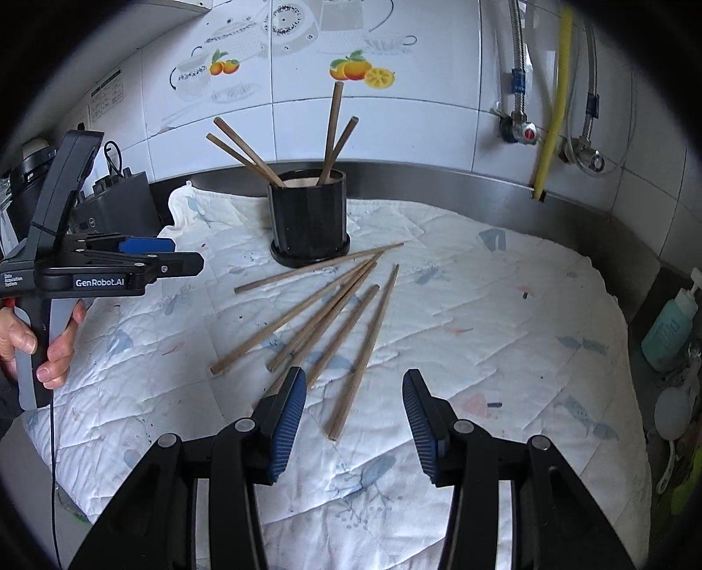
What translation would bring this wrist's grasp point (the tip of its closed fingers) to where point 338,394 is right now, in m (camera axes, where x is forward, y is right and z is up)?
(0.080, -0.013, -0.038)

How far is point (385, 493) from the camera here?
145 millimetres

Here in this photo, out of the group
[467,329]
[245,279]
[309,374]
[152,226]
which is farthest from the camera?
[152,226]

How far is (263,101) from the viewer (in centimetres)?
34.2

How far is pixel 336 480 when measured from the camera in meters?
0.154

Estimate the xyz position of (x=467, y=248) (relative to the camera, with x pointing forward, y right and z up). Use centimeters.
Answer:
(37.9, 17.4, 8.3)

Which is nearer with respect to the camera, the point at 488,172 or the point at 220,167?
the point at 488,172

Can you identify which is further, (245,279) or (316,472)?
(245,279)

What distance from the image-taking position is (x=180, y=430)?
0.171m

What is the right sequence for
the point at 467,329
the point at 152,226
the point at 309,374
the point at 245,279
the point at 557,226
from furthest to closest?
the point at 152,226 → the point at 557,226 → the point at 245,279 → the point at 467,329 → the point at 309,374

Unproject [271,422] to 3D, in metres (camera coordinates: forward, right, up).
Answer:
(0.078, -0.026, -0.038)

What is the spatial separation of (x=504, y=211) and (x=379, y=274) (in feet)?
0.811

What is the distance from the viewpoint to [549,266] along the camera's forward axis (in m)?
0.341

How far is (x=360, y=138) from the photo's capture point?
372 mm

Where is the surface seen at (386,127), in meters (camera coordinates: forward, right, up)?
(0.353, 0.053, 0.273)

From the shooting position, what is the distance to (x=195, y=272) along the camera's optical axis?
0.188 meters

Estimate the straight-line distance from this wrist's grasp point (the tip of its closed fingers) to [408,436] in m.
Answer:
0.089

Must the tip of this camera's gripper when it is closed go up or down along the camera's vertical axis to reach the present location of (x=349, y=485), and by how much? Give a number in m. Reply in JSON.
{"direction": "down", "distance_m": 0.086}

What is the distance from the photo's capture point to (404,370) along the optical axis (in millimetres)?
226

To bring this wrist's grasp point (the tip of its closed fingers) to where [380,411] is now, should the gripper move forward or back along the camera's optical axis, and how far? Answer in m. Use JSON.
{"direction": "forward", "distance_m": 0.067}

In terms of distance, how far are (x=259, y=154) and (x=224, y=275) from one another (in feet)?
0.782

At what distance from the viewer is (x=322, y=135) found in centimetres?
37.6

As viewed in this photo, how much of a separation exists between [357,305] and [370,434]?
14.5 centimetres

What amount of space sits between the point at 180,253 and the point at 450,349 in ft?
0.822

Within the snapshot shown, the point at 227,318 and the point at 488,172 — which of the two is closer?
the point at 227,318

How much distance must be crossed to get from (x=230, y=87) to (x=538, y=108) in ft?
1.697

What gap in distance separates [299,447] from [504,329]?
0.773ft
